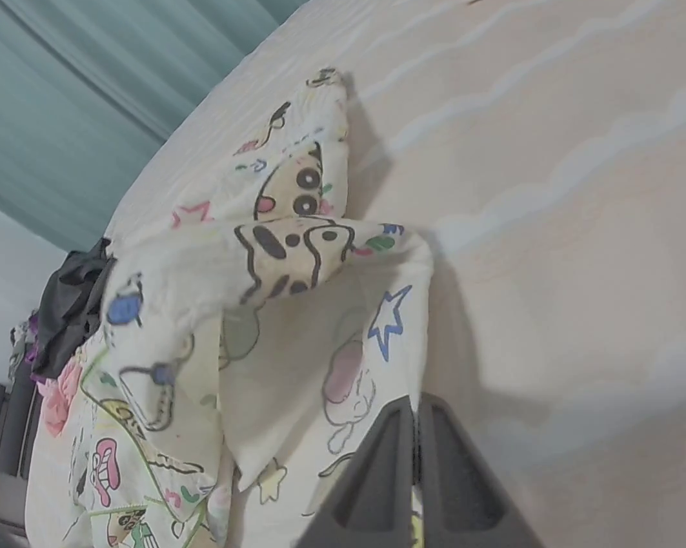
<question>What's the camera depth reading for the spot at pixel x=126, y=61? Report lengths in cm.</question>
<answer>124.5 centimetres.</answer>
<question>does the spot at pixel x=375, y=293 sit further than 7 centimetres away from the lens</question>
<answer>Yes.</answer>
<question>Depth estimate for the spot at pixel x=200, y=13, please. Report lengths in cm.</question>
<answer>110.6 centimetres.</answer>
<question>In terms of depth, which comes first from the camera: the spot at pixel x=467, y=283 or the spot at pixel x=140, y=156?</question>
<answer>The spot at pixel x=467, y=283.</answer>
